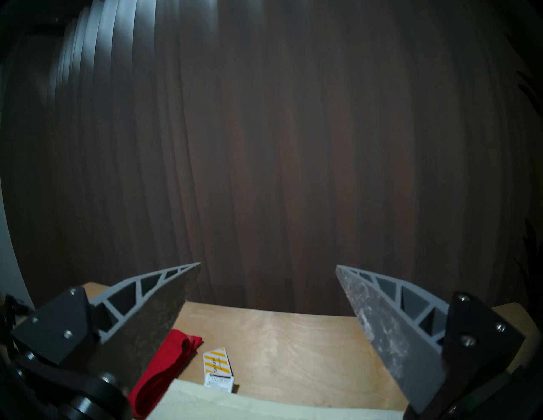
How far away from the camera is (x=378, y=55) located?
0.686 metres

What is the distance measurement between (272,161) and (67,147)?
170.0 cm

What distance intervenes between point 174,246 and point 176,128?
64.7cm

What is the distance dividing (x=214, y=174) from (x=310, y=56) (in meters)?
0.670

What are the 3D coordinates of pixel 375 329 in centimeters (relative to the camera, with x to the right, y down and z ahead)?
(4.2, 4.8, 7.4)

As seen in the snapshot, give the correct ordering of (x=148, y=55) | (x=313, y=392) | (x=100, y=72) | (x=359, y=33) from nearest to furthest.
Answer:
(x=313, y=392) → (x=359, y=33) → (x=148, y=55) → (x=100, y=72)

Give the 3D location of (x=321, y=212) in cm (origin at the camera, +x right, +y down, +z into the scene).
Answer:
(22.8, 1.6, 88.2)

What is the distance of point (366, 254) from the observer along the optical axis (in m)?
0.857

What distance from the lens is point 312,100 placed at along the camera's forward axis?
0.801m

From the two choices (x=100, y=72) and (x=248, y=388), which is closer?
(x=248, y=388)

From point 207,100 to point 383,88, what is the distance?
2.513ft

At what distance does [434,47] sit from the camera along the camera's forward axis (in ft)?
1.988

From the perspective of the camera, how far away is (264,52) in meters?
0.822

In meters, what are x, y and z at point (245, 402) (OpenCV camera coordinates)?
(-0.029, 0.251, 0.227)

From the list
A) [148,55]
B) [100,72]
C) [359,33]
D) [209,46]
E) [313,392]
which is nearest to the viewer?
[313,392]

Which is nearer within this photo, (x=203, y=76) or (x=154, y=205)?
(x=203, y=76)

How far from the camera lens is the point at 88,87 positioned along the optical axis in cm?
117.3

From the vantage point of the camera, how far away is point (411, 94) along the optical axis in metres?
0.681

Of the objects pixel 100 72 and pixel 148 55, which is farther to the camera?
pixel 100 72

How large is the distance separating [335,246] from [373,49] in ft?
2.674

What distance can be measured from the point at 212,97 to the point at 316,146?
548 millimetres

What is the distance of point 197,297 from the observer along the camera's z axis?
1186mm

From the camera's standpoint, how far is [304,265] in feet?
3.141
